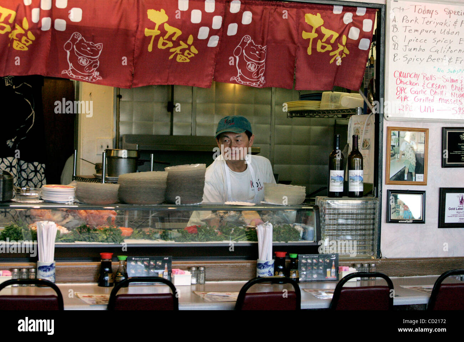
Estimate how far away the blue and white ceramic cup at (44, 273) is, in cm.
295.7
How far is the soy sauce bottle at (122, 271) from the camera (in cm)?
302.3
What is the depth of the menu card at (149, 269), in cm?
310.0
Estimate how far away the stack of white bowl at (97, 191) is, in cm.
319.1
